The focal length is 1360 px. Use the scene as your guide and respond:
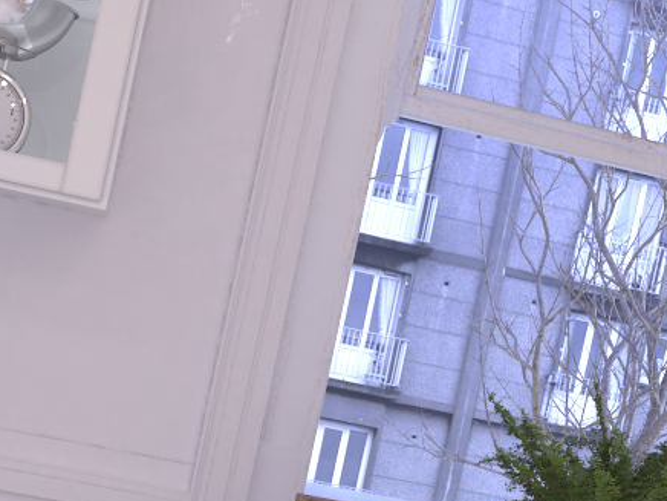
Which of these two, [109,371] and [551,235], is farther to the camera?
[551,235]

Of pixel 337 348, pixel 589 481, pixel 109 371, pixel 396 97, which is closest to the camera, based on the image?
pixel 589 481

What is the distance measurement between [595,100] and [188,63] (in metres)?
0.83

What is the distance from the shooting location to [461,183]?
19.6ft

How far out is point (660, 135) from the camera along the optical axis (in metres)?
2.76

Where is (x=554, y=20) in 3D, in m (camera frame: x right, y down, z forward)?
(0.44, -0.45, 2.72)

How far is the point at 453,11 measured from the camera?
8.82ft

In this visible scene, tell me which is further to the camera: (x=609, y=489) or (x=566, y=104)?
(x=566, y=104)

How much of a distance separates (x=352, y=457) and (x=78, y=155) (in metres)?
4.03

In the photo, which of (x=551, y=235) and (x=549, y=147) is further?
(x=551, y=235)

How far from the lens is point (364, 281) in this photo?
19.4ft

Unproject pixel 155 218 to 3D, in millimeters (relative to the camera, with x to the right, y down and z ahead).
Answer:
(-321, -57, 2447)

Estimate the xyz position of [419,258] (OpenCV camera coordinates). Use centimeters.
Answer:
(38, 4, 595)

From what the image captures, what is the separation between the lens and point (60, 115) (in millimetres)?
2032

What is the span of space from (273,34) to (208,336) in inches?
21.9

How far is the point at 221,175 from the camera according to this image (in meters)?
2.47

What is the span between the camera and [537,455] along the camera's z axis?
1.95 m

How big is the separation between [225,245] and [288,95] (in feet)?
0.96

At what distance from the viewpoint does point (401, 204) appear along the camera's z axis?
5.93m

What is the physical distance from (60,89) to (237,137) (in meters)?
0.50

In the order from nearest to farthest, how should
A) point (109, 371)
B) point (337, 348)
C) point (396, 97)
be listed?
point (109, 371) → point (396, 97) → point (337, 348)

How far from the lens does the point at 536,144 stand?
270 cm

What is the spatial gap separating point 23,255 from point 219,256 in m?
0.35
